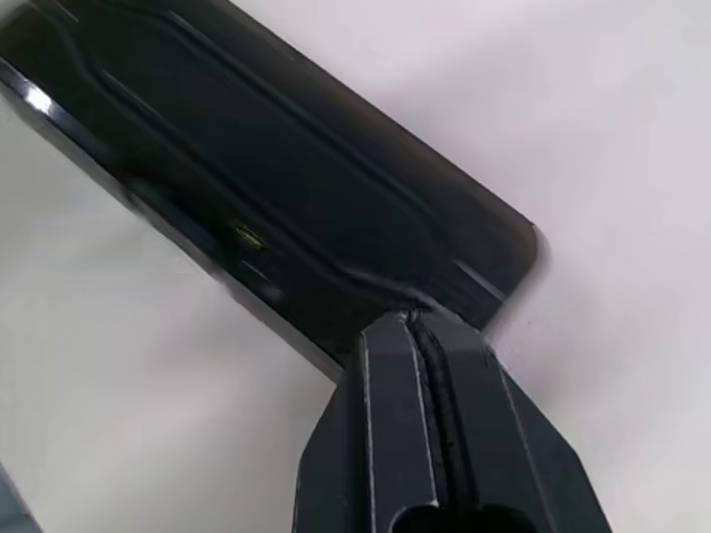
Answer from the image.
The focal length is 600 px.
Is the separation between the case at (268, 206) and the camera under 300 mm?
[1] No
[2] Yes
2
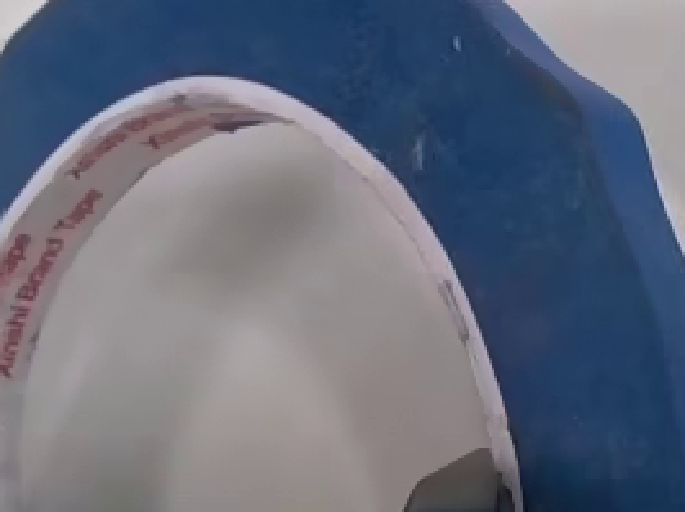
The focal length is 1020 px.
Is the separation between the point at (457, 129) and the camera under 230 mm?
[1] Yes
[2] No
1
